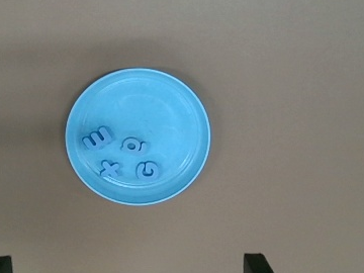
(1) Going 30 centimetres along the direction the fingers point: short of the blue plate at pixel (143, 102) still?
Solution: yes
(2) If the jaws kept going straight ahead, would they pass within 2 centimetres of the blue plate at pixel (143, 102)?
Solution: no
